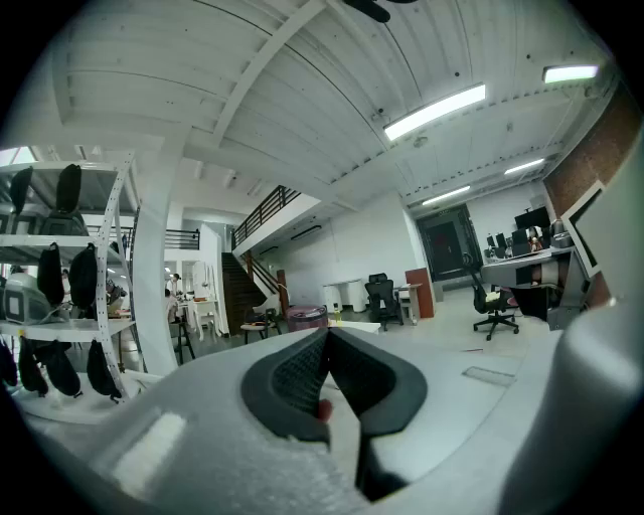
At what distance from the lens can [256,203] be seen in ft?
25.178

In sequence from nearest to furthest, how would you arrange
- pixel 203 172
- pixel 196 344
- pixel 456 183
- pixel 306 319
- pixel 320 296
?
pixel 306 319
pixel 196 344
pixel 456 183
pixel 320 296
pixel 203 172

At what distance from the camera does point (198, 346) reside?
1958 millimetres

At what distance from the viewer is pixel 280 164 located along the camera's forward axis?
1.887 metres

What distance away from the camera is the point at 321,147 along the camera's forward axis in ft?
5.985

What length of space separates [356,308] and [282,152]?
3.292 m

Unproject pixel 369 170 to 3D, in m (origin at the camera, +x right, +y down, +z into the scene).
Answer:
(0.741, -1.346, 2.236)

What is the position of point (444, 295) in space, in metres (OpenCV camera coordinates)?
(3.524, 1.247, 3.684)

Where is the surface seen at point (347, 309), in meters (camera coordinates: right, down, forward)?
(0.609, 1.471, 3.774)

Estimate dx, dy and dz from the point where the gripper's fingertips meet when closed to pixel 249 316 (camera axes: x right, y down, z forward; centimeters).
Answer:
(-95.6, 74.9, 160.4)

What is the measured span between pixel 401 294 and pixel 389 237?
127.0 centimetres

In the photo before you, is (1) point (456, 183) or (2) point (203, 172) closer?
(1) point (456, 183)

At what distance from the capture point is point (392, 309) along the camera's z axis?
2578 mm

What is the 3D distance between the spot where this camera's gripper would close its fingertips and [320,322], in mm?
817

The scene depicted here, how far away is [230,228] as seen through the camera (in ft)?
23.096

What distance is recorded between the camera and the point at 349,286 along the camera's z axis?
3.438m

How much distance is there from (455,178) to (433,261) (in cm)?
339.8

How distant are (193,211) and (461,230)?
11214mm

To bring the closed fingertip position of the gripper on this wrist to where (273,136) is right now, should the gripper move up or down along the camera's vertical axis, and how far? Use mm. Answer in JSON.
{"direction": "up", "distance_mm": 1457}

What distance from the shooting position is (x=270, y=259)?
20.785 ft

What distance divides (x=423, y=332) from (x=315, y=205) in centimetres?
299.1

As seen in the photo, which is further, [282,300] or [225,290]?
[282,300]

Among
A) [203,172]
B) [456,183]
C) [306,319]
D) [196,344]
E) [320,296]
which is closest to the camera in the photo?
[306,319]

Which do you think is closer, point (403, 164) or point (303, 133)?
point (303, 133)

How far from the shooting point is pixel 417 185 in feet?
10.142

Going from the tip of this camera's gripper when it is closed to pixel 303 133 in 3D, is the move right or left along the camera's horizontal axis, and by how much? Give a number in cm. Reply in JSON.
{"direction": "left", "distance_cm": 26.2}

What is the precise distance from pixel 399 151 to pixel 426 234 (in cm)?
462.0
